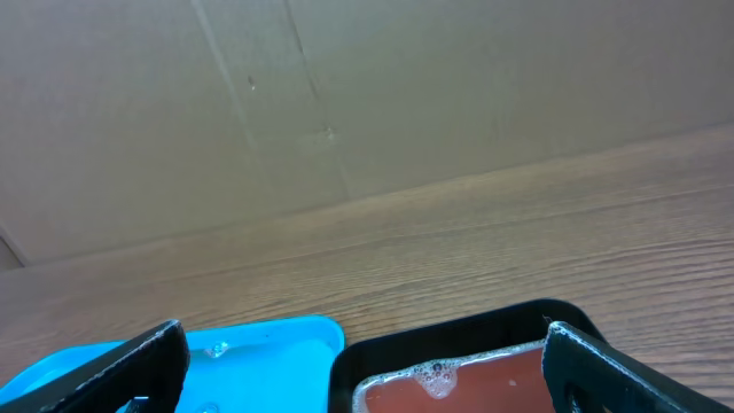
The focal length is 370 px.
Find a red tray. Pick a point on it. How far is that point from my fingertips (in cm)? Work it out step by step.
Where the fingertips would meet: pixel (362, 341), depth ≈ 9.5 cm
Red tray: pixel (361, 367), depth ≈ 29.3 cm
Ahead = object depth − fingertip depth = 29.3 − 9.5 = 19.8 cm
Right of the fingertips ≈ -0.1 cm
Down from the fingertips ≈ 9.3 cm
Total distance = √(ahead² + right² + down²) = √(19.8² + (-0.1)² + 9.3²) = 21.9 cm
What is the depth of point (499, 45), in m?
0.526
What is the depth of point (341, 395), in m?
0.275
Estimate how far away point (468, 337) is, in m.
0.287
